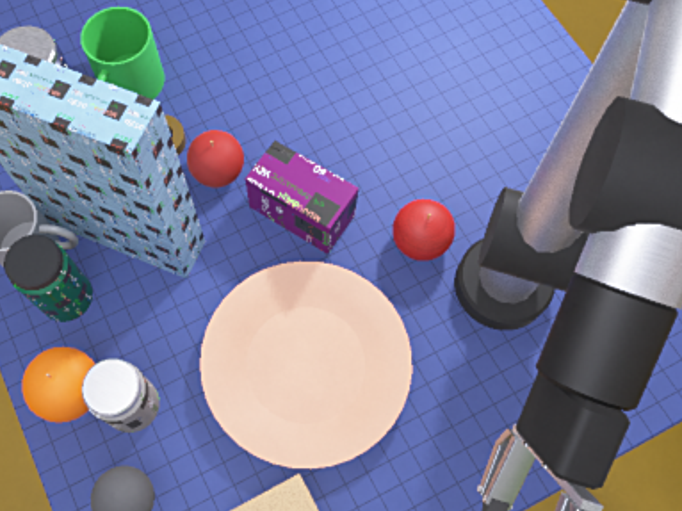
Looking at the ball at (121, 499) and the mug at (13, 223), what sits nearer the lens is the ball.
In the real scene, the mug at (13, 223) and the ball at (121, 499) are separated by 381mm, point to point.
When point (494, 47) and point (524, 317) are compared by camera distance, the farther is point (494, 47).
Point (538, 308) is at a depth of 851mm.
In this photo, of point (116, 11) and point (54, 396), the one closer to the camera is point (54, 396).
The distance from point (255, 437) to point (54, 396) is 221mm.
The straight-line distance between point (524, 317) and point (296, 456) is 301mm.
